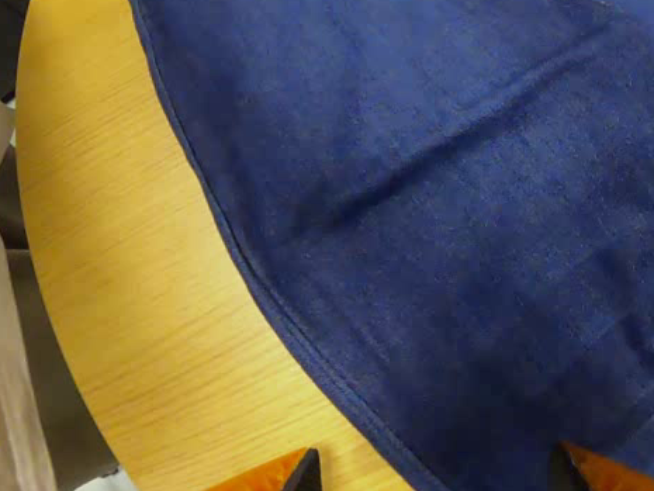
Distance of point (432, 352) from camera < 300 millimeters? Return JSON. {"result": true}
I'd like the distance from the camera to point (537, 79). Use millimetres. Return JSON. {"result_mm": 145}
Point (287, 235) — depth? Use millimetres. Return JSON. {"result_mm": 142}
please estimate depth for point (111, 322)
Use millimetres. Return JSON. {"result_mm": 143}
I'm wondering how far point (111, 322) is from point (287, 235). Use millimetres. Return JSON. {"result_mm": 73}
